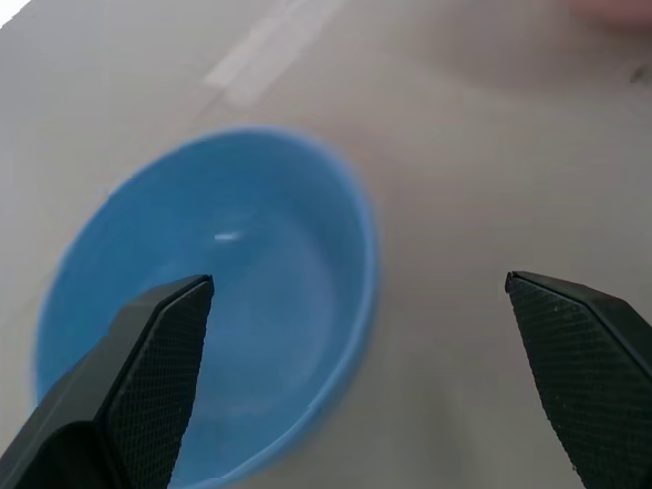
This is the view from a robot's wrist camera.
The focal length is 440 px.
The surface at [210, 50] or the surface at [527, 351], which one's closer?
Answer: surface at [527, 351]
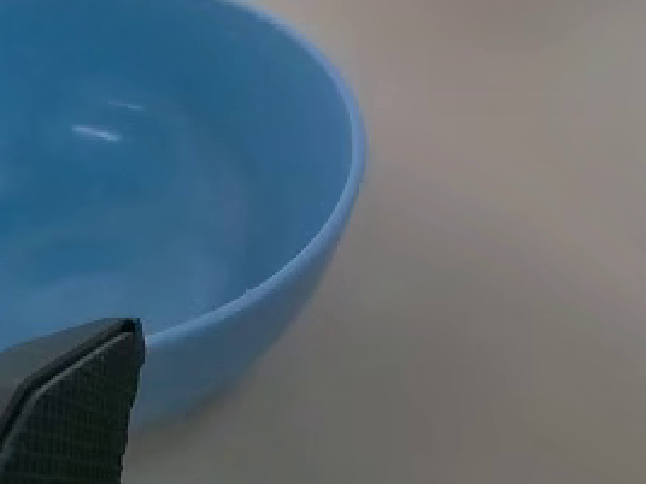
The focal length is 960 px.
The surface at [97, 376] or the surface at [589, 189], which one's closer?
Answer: surface at [97, 376]
